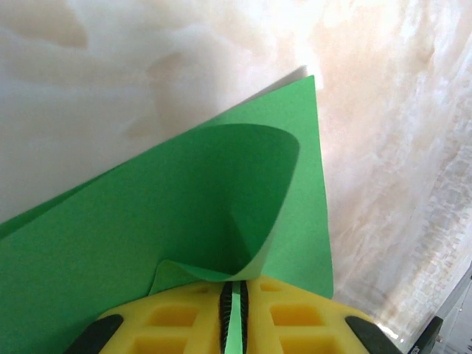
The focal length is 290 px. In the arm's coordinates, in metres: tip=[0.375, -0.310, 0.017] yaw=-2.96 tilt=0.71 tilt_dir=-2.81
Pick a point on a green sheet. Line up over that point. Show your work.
Green sheet: at (222, 203)
Going straight down, the gripper lands at: (224, 278)
Error right in the image ≈ -0.001 m
Error up in the image ≈ 0.029 m
Image right, in the arm's axes = (cos(yaw), sin(yaw)) = (cos(-2.96), sin(-2.96)) = (-0.984, -0.181)
Image up, in the arm's axes = (-sin(yaw), cos(yaw)) = (0.181, -0.984)
Move = error right · image right + error up · image up = -0.001 · (-0.984, -0.181) + 0.029 · (0.181, -0.984) = (0.006, -0.028) m
New position = tip + move = (0.375, -0.310) + (0.006, -0.028) = (0.381, -0.338) m
Distance to move = √(0.006² + (-0.028)²) = 0.029 m
Already lined up (within 0.02 m)? 0.029 ≥ 0.02, so no
